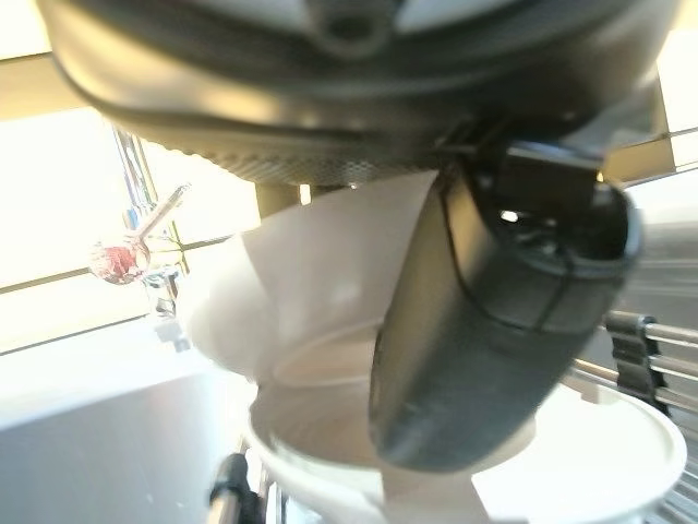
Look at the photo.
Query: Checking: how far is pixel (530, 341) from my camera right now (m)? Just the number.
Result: 0.057
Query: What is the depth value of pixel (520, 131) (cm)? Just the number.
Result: 5.9
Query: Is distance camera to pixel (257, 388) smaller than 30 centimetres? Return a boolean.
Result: True
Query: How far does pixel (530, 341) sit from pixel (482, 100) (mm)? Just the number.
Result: 42
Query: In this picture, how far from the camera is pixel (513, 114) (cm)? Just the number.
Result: 5.7
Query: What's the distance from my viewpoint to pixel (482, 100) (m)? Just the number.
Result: 0.057
